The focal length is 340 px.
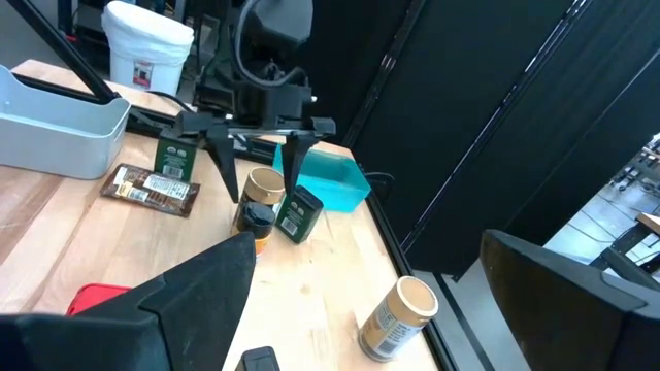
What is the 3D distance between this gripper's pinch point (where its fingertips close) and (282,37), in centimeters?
25.7

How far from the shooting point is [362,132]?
1418 mm

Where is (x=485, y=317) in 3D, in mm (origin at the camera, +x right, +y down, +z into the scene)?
(883, 759, 1915)

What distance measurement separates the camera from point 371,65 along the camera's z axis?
51.28 inches

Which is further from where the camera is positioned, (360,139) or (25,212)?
(360,139)

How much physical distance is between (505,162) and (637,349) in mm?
1713

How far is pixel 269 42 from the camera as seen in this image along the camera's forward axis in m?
0.317

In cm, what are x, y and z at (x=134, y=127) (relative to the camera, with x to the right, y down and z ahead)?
(-36.8, -11.1, 61.6)

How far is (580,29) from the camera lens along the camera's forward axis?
4.123ft

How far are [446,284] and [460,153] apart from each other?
2.933 ft

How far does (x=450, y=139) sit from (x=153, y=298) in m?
1.538

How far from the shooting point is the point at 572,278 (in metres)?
0.071

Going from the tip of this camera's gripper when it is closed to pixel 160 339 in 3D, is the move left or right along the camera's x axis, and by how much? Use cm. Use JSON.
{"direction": "left", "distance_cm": 4.1}

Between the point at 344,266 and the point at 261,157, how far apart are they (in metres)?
0.299

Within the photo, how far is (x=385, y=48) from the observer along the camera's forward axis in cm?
126.8

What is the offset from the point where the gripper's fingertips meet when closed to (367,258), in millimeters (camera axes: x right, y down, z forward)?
(53, 111, 495)

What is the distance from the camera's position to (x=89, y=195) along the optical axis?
0.466 metres

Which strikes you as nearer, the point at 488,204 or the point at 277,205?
the point at 277,205

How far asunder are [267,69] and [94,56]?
2461 millimetres

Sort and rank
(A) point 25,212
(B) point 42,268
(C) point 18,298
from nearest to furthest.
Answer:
(C) point 18,298, (B) point 42,268, (A) point 25,212

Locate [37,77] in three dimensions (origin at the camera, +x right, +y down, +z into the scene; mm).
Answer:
(-539, -199, 604)

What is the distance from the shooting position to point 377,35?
4.080 feet

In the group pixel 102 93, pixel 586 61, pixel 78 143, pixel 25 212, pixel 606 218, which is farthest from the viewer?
pixel 606 218

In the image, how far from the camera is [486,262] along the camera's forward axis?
9.9 centimetres

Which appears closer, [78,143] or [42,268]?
[42,268]

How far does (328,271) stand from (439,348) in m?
0.199

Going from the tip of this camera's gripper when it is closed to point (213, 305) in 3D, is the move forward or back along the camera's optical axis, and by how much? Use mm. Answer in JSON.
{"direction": "back", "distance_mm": 30}
